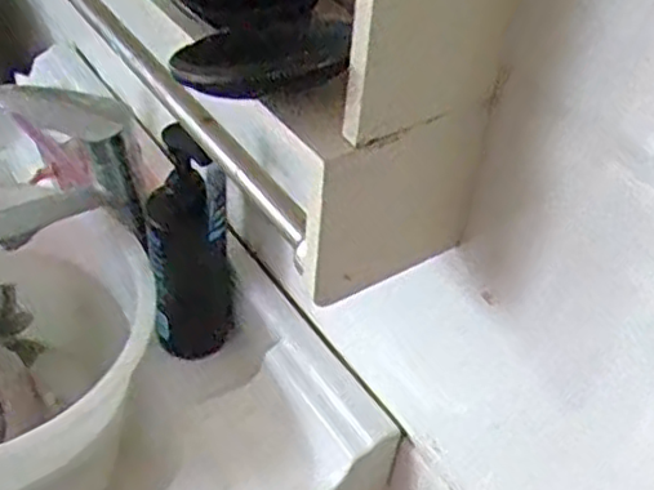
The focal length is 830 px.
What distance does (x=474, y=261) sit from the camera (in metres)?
0.460

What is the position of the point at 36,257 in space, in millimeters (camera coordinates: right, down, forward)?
(-240, 10, 681)

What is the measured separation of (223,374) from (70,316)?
15.4 centimetres

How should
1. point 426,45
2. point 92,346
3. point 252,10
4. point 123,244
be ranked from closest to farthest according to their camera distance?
point 426,45
point 252,10
point 123,244
point 92,346

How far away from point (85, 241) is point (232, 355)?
156 millimetres

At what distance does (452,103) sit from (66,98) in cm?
39.8

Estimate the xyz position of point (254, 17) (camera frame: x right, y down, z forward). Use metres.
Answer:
(-0.034, -0.108, 0.395)

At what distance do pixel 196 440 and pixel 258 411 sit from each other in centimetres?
5.9

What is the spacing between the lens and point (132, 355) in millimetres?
594

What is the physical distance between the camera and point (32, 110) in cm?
66.2

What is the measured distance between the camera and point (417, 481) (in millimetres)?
588

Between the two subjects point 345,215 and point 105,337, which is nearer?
point 345,215

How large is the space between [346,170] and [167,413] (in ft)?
1.282

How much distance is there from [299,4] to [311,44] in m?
0.023

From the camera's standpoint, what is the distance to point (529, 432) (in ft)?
1.597

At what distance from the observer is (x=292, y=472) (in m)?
0.606

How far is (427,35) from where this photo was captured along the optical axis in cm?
34.9

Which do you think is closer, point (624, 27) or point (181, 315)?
point (624, 27)

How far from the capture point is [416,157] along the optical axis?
1.271 feet

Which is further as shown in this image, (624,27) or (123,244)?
(123,244)

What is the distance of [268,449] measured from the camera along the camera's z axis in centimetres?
62.8

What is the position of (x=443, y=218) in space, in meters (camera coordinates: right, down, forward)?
(0.059, -0.014, 0.429)

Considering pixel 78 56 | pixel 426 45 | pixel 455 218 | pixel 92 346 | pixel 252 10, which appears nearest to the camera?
pixel 426 45
